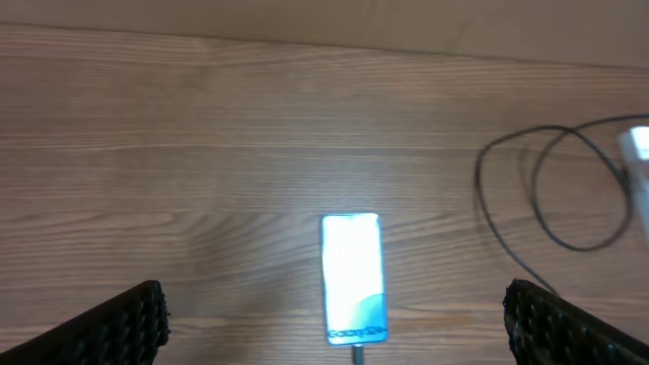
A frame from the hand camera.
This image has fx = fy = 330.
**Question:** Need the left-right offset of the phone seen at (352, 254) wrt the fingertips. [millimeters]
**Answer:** 35 right

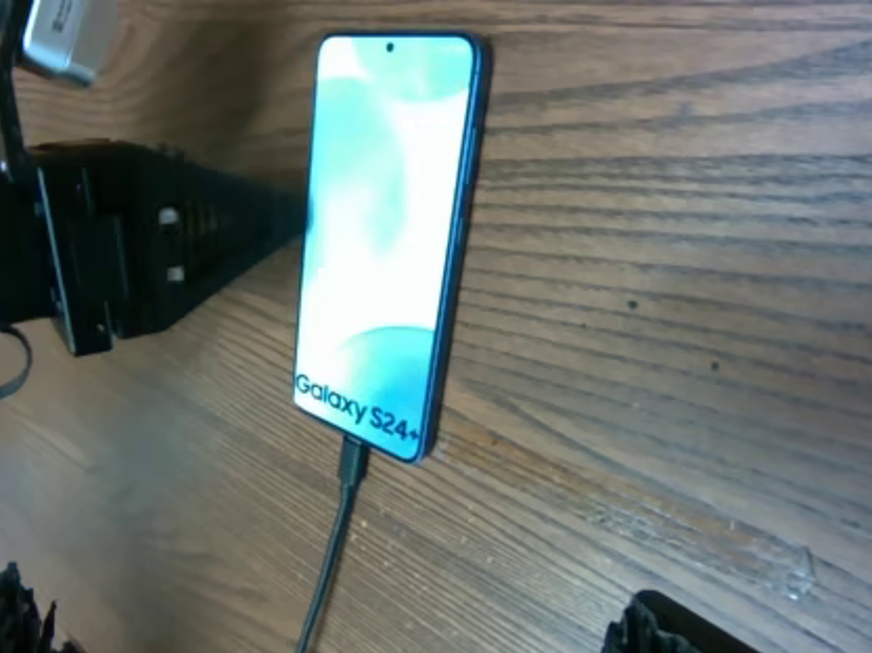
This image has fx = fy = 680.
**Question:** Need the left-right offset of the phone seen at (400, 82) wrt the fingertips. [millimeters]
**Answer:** 18 right

